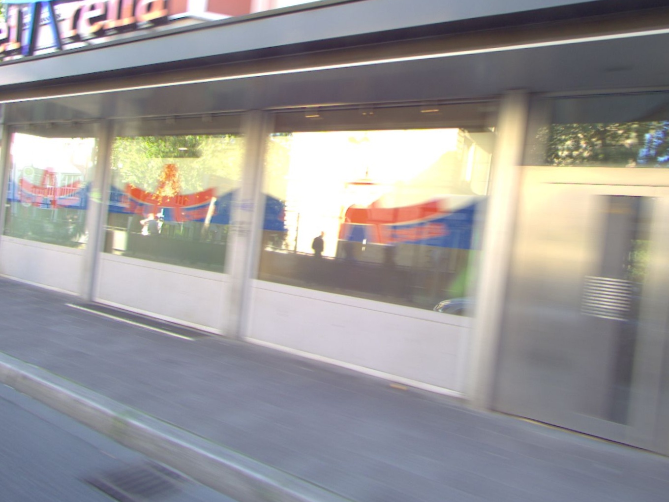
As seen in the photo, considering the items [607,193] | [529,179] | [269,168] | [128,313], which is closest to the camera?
[607,193]

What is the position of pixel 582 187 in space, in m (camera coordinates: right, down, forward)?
(2.22, -0.54, 4.33)

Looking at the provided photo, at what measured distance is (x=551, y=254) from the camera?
4.43 m

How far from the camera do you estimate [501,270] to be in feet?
15.0

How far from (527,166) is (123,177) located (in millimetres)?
6343

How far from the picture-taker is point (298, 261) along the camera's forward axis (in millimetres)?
7366

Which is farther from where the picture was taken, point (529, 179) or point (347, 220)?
point (347, 220)

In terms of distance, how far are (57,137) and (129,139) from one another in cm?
204

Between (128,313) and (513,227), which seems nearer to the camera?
(513,227)

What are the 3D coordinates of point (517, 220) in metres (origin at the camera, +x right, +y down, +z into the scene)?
(1.75, -0.27, 4.61)

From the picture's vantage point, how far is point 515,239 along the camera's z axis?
4624mm

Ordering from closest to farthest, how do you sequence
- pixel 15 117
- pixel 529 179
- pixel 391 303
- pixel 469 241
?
pixel 529 179
pixel 469 241
pixel 391 303
pixel 15 117

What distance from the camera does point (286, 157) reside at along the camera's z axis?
6.28m

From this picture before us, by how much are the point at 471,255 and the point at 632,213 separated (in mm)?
1511

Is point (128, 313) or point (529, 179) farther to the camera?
point (128, 313)

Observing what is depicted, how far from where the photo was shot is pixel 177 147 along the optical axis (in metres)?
9.68

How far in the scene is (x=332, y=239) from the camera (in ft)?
19.0

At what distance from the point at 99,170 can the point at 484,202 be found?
639cm

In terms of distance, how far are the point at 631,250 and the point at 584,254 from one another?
37 centimetres

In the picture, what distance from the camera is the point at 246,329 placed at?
635 cm

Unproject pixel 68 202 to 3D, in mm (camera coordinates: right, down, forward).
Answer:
(-4711, -817, 8682)

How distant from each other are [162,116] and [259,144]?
2.01 metres

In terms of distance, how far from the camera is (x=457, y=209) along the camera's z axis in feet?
16.6
